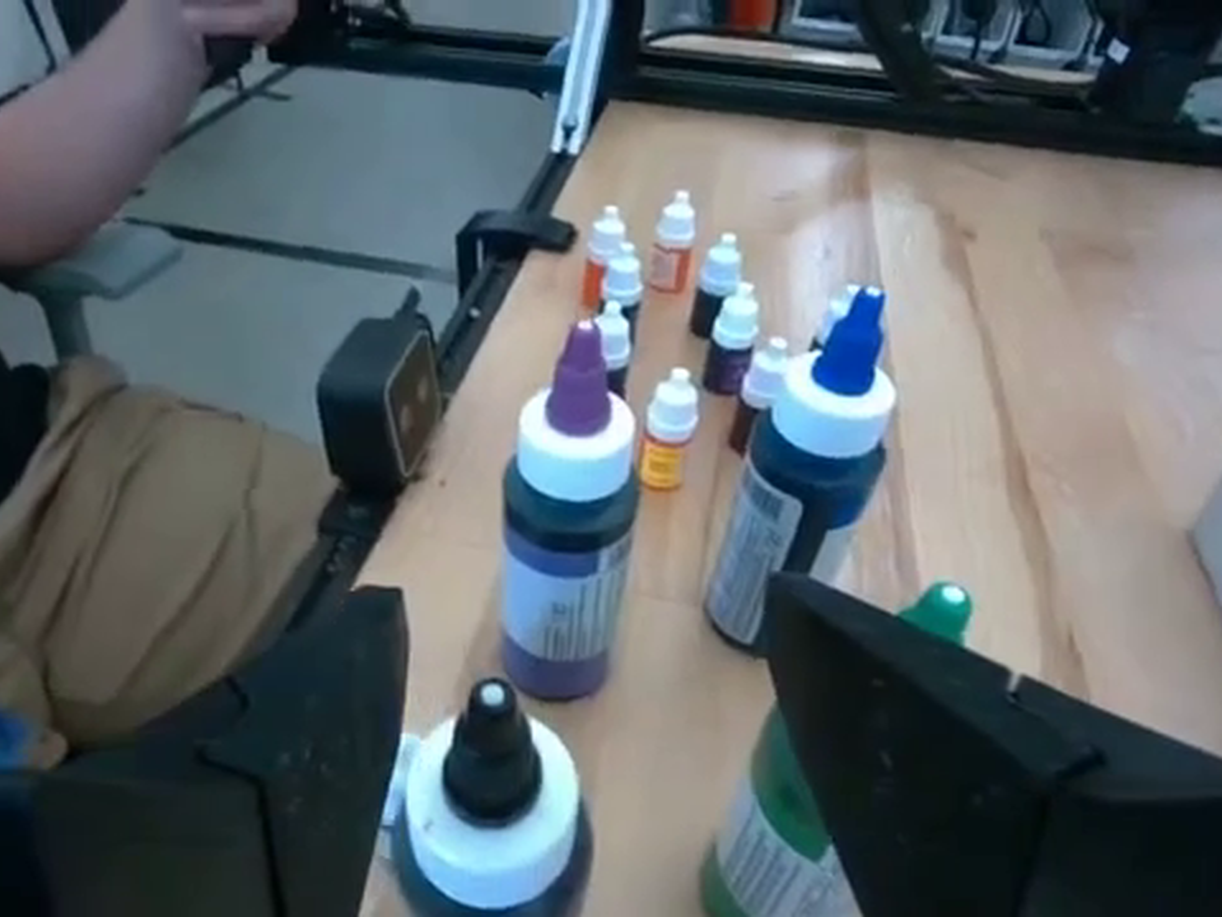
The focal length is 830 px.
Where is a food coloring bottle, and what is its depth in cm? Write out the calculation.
Position in the image: (492, 841)
Endpoints: (403, 798), (581, 798)
Apparent size = 581 − 403 = 178 px
Real size ≈ 2.9 cm
Depth = focal length × real size / apparent size = 830 × 2.9 / 178 = 13.5 cm
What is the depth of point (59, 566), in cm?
53.7
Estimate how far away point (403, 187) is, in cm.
230.1
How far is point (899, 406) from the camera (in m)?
0.35
